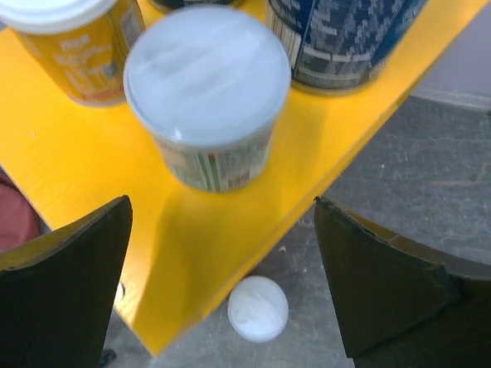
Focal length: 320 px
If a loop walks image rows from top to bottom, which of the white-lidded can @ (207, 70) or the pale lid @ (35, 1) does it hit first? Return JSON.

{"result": "the pale lid"}

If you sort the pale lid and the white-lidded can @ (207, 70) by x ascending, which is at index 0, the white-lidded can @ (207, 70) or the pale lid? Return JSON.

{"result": "the pale lid"}

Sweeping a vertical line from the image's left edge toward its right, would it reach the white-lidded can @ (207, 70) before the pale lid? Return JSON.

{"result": "no"}

